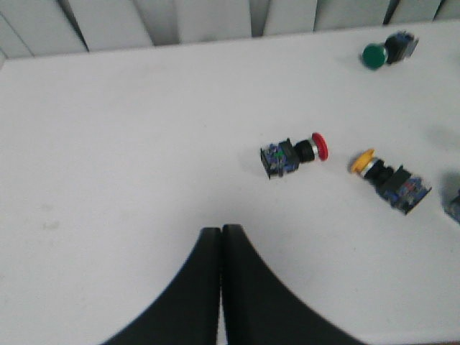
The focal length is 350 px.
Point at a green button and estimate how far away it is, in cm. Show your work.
Pixel: (374, 54)
Opposite edges: (362, 56), (387, 56)
Size in the image = 387 − 362 = 25 px
Physical size ≈ 3.5 cm
Depth = focal length × physical size / size in the image = 350 × 3.5 / 25 = 49.0 cm
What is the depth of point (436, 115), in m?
0.47
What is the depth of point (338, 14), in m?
0.57
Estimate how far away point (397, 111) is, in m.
0.48
